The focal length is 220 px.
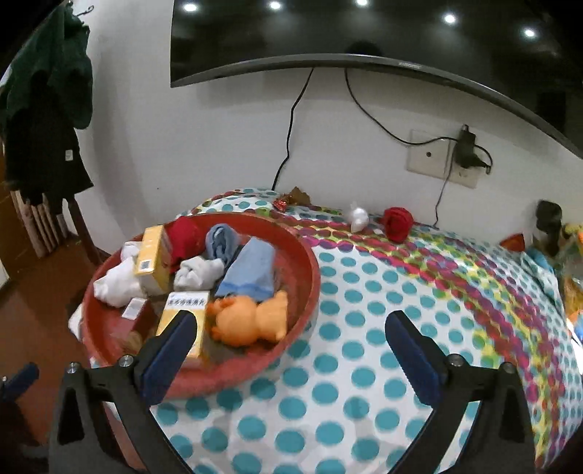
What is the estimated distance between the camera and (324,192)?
1.622 ft

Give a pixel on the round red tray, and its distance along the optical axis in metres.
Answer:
(310, 255), 0.285 metres

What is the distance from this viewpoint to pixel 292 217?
44.5cm

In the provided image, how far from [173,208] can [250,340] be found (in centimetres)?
65.5

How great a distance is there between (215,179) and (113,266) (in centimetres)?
38.1

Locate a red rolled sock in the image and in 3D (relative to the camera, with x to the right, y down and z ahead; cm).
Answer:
[399,222], at (19.5, -4.4, 36.7)

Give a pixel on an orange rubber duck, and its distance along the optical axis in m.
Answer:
(251,319), 0.199 m

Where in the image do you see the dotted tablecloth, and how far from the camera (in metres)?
(364,310), 0.259 metres

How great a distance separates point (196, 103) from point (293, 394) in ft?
2.093

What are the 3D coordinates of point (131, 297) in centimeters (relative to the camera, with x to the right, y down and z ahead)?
(-21.0, 6.5, 23.7)

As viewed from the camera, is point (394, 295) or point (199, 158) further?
point (199, 158)

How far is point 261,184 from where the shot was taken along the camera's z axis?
53.8 cm

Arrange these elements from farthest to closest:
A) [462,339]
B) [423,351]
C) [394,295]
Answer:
[394,295] → [462,339] → [423,351]

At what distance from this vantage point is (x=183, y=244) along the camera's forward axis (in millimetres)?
299

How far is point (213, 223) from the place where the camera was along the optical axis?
397mm

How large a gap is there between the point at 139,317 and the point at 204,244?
6.97 inches

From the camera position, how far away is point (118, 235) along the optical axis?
0.981m

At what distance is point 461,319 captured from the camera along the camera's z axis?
228mm

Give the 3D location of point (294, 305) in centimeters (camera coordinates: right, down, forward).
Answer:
(0.4, 6.9, 26.4)

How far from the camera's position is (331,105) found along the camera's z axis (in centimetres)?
38.1

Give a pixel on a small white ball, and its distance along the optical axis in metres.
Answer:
(357,217), 0.399 metres

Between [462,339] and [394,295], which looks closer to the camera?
[462,339]

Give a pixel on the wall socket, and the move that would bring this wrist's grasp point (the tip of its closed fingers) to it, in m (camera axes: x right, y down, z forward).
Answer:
[441, 159], offset (0.301, -0.214, 0.221)
